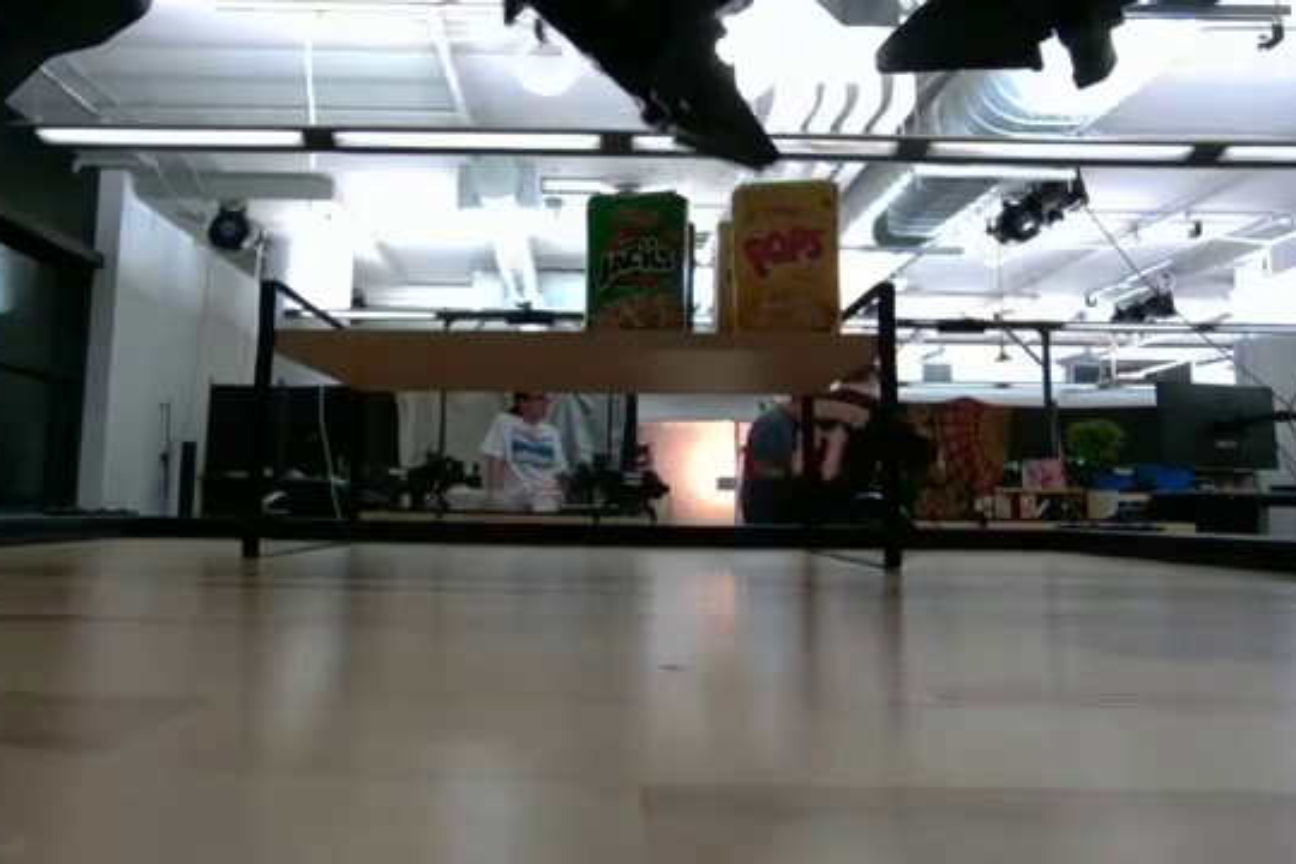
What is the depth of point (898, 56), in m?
0.406
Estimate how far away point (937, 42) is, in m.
0.388
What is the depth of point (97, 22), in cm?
46.0
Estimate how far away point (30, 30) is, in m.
0.425
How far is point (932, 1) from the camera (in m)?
0.388
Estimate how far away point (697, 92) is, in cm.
50.2
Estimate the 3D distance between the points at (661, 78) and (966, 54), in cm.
16.6
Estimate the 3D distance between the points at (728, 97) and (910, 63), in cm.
13.6
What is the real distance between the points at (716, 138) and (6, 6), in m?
0.413
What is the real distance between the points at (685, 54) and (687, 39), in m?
0.008
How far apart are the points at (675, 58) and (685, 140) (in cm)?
12.9
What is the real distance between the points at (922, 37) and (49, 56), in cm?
48.3
